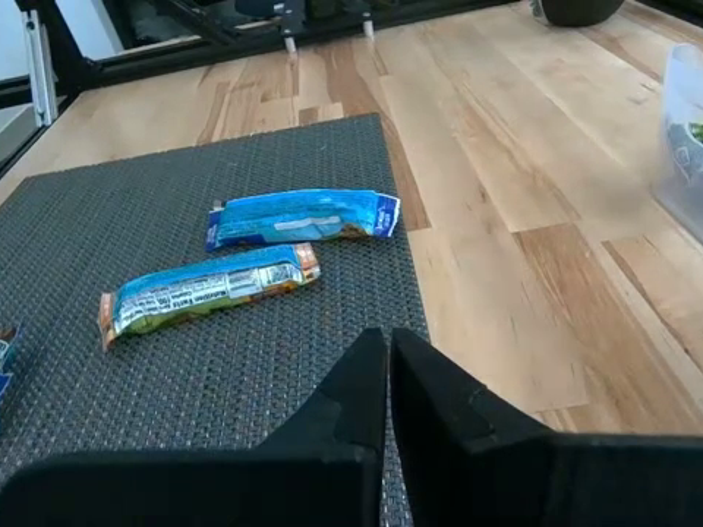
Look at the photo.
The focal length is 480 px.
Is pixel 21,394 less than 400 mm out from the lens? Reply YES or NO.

YES

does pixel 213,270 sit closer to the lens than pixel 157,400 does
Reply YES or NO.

NO

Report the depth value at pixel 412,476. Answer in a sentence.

That's 82 mm.

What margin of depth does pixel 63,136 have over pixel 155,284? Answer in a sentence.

I'd say 286 mm.

